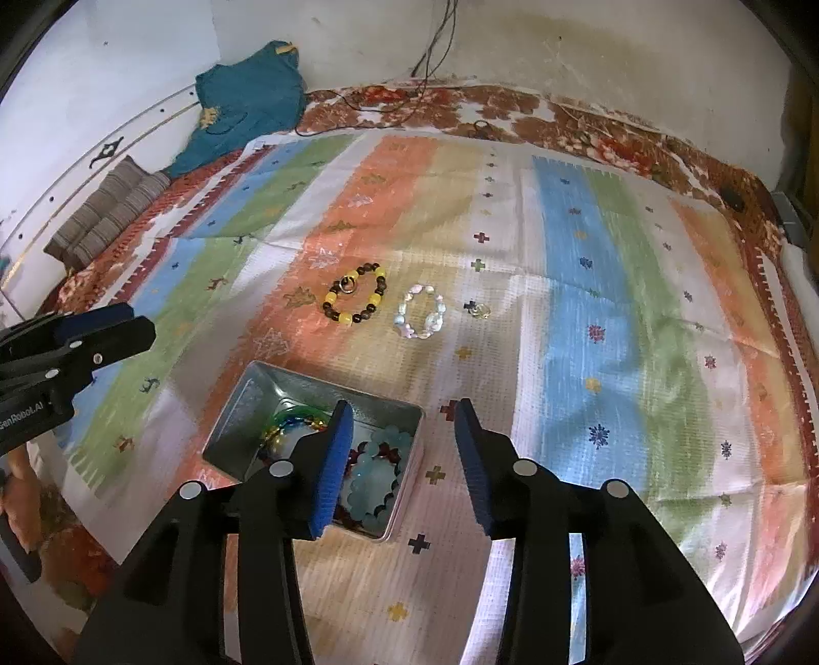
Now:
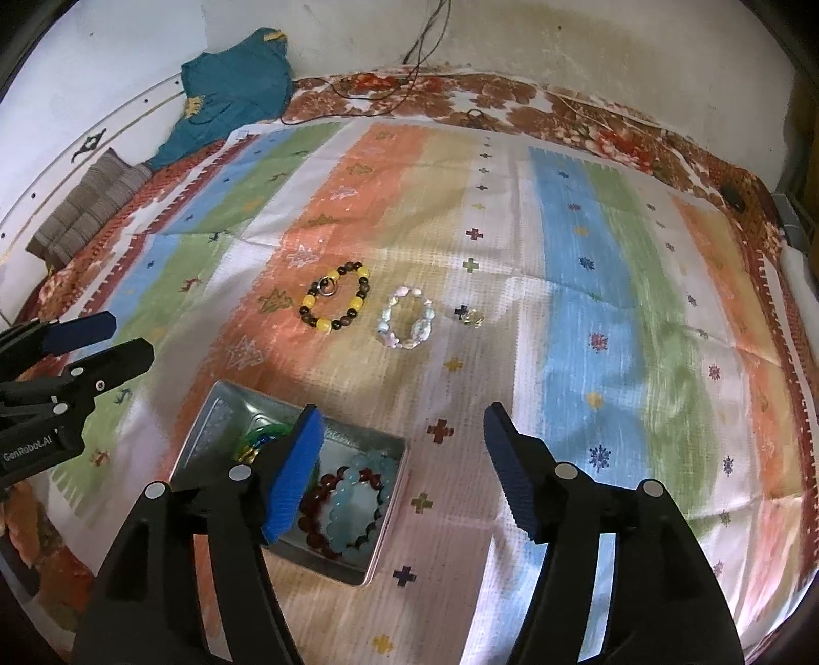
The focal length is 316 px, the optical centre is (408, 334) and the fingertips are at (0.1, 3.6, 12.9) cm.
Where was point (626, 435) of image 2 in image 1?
[623, 417]
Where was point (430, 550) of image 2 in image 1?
[443, 518]
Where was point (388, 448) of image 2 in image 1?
[405, 425]
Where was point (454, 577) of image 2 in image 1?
[465, 544]
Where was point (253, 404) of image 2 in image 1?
[281, 387]
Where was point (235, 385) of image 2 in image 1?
[268, 366]
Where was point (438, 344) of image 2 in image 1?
[450, 335]
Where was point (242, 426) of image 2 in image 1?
[269, 408]
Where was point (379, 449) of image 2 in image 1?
[396, 425]
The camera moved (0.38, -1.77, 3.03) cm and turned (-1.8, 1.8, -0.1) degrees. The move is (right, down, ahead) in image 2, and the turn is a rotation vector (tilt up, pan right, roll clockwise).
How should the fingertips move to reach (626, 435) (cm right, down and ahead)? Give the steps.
In image 1: (623, 417)
Lens distortion: too large to triangulate
Depth ~ 21.9 cm
Right of the camera ~ 19.2 cm
Down from the camera ~ 8.9 cm
Offset = (right, down, depth) - fingertips = (19.2, 8.9, 21.9) - (0.1, 3.6, 12.9) = (19.1, 5.3, 9.0) cm
Between the fingers? no
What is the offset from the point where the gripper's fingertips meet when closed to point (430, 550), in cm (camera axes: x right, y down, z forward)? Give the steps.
In image 1: (443, 518)
Lens distortion: too large to triangulate
Depth ~ 17.8 cm
Right of the camera ~ 1.5 cm
Down from the camera ~ 14.8 cm
Offset = (right, down, depth) - fingertips = (1.5, 14.8, 17.8) - (0.1, 3.6, 12.9) = (1.4, 11.2, 4.9) cm
Between the fingers? no
